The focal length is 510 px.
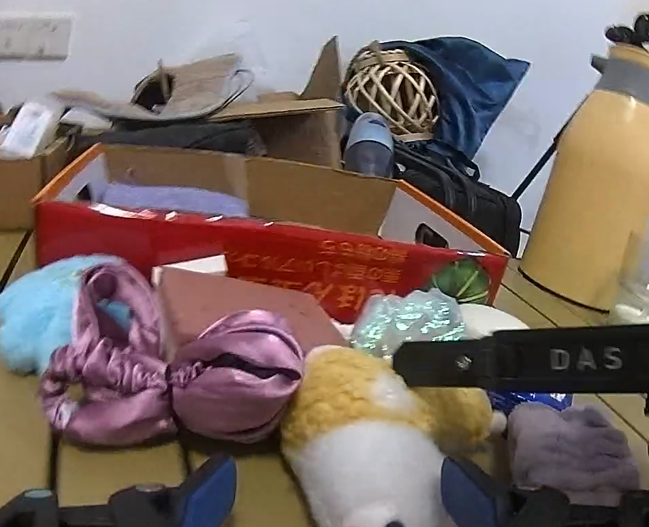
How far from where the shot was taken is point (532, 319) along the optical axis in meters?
0.450

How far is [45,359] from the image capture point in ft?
0.709

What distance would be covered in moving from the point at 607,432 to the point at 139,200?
0.395 metres

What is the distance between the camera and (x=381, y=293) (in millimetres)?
348

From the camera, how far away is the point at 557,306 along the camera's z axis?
0.500m

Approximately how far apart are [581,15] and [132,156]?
130.2 centimetres

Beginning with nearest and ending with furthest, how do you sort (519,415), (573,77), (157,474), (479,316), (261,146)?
(157,474) → (519,415) → (479,316) → (261,146) → (573,77)

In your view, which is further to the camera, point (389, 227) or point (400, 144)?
point (400, 144)

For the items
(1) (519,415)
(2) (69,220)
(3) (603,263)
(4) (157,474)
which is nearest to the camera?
(4) (157,474)

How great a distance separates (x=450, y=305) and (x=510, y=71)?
868 mm

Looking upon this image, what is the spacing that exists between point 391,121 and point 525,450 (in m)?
0.845

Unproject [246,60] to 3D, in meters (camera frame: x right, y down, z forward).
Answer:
(-0.151, -0.400, 0.932)

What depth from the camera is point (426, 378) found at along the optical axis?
0.554ft

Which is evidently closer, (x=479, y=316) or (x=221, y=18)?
(x=479, y=316)

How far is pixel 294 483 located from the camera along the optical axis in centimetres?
20.1

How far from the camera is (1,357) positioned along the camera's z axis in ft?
0.717

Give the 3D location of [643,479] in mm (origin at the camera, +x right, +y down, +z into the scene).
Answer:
(193, 123, 241)

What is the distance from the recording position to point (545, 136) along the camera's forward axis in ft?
4.247

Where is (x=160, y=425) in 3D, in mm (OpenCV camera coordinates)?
(-68, 64, 193)

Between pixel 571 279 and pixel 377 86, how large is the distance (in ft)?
1.918

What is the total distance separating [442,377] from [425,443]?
26 millimetres

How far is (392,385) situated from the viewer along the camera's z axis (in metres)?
0.188

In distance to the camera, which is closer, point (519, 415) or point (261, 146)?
point (519, 415)
